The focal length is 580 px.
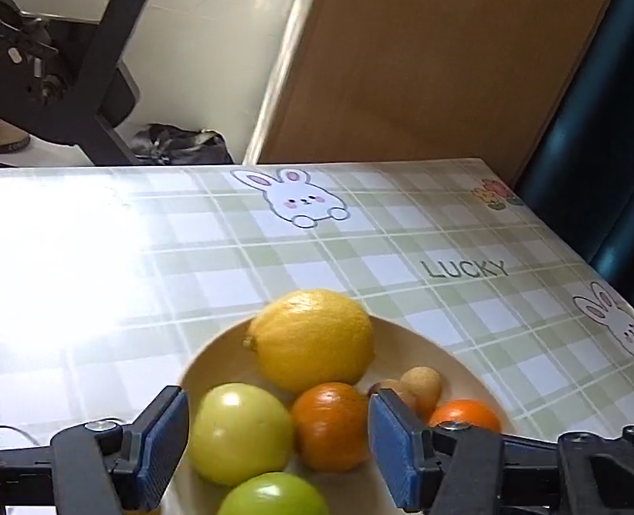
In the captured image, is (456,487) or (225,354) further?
(225,354)

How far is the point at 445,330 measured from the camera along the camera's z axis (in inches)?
15.28

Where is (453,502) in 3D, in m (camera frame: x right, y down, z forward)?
(0.020, 0.035, 0.077)

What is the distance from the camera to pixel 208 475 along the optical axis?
22.6cm

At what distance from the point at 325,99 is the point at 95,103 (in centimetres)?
51.0

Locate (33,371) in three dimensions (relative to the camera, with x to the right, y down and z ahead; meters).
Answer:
(-0.139, 0.057, 0.258)

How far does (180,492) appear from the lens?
21.6 cm

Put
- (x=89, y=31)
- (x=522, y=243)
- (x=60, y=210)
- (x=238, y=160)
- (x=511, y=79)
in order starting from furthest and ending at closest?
1. (x=238, y=160)
2. (x=89, y=31)
3. (x=511, y=79)
4. (x=522, y=243)
5. (x=60, y=210)

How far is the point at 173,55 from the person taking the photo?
3.799 ft

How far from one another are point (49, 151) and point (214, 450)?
3.617 ft

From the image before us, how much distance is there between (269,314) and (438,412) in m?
0.104

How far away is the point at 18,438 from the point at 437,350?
0.230 metres

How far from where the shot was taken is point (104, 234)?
0.353 m

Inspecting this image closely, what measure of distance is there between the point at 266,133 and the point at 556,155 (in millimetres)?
346

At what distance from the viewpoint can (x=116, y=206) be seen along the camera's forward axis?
0.381 m

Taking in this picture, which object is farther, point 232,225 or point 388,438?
point 232,225

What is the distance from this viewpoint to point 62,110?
941mm

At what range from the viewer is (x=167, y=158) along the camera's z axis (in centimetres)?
114.0

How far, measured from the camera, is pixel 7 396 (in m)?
0.241

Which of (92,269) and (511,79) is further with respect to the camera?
(511,79)

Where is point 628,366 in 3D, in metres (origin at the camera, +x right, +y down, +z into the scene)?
(0.261, 0.089, 0.425)

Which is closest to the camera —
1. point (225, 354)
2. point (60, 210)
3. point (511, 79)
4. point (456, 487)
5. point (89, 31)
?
point (456, 487)

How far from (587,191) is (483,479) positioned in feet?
2.055
